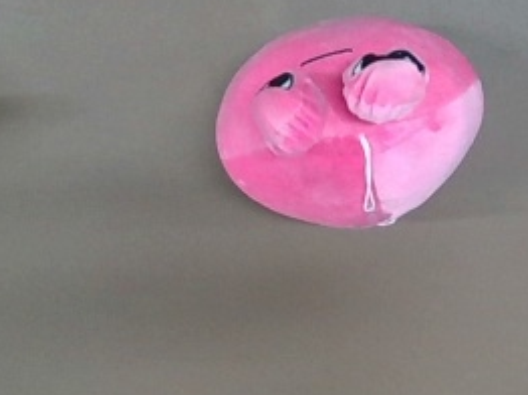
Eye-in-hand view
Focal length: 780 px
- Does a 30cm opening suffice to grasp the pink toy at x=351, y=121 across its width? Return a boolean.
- true
